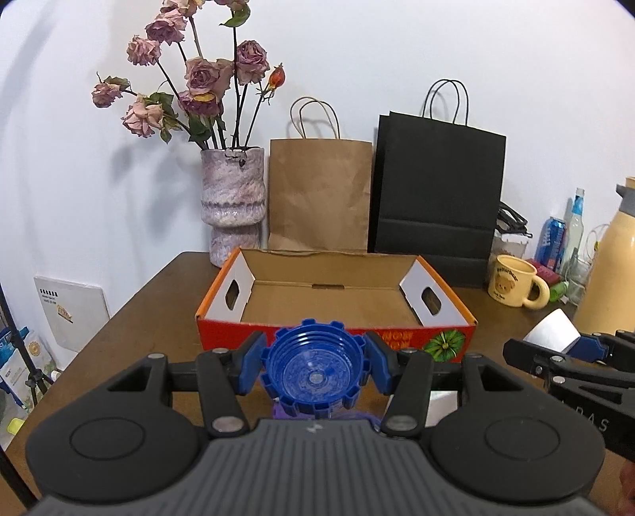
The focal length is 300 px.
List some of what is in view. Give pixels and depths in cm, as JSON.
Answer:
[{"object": "box", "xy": [337, 302], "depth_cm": 49.9}, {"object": "cap", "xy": [314, 371], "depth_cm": 13.9}, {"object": "white panel", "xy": [72, 314], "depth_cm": 80.1}]

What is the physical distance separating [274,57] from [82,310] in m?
0.980

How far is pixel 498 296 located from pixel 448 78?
0.485m

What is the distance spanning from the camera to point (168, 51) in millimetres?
502

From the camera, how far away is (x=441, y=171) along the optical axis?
1.650ft

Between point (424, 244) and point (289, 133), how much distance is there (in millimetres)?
364

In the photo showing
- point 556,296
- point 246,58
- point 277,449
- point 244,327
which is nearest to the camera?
point 277,449

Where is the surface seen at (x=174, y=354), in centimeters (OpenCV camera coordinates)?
(-18.4, 11.7, 34.3)

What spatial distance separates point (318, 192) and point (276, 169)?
100mm

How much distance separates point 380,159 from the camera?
54.6 centimetres

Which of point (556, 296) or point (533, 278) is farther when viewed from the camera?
point (556, 296)

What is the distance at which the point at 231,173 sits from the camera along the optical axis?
1.647 ft

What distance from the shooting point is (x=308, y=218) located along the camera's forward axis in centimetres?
59.0

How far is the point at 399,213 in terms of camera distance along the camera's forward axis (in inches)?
21.04

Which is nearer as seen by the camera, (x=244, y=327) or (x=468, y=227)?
(x=244, y=327)

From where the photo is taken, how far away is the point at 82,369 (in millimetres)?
280

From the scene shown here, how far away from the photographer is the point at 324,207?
578 mm

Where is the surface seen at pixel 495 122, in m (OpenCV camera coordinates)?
(0.423, -0.335, 0.546)
